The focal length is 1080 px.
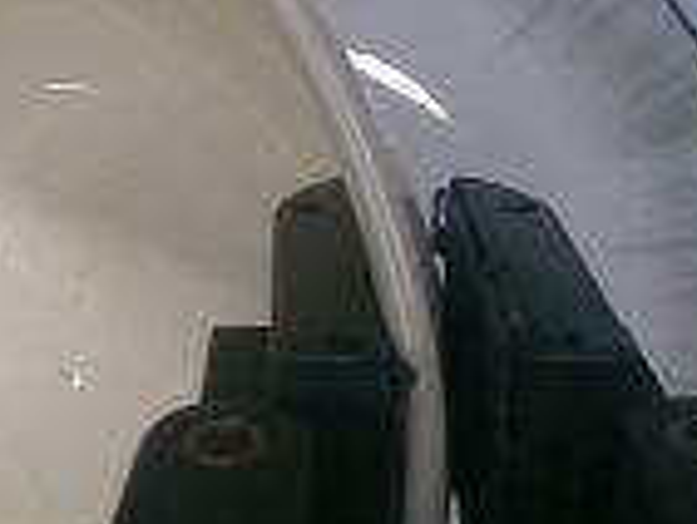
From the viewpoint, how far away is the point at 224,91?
13.6 cm

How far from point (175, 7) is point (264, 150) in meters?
0.023

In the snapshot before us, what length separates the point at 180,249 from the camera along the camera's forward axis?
0.153 m

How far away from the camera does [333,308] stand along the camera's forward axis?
80mm

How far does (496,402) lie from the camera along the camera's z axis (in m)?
0.077

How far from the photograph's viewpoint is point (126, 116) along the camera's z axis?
5.72 inches

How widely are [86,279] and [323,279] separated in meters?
0.083

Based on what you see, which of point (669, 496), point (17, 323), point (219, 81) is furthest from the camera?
point (17, 323)

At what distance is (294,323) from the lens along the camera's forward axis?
78 mm

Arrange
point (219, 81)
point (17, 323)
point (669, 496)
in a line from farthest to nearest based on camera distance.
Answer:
point (17, 323), point (219, 81), point (669, 496)

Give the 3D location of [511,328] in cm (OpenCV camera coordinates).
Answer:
(1.1, 0.5, 7.7)

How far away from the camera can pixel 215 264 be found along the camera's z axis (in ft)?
0.500

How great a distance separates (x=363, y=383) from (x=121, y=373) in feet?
0.309

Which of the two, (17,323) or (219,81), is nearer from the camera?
(219,81)

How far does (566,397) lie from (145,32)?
8.1cm

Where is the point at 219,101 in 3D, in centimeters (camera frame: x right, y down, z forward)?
(-1.7, -2.1, 13.8)

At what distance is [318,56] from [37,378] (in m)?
0.095

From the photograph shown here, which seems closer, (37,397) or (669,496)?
(669,496)

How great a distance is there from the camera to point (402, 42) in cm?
21.1

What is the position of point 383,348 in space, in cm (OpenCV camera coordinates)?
(0.2, 0.6, 7.7)

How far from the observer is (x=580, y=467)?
0.075 meters

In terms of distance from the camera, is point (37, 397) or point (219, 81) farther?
point (37, 397)

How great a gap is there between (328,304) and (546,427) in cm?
1.8
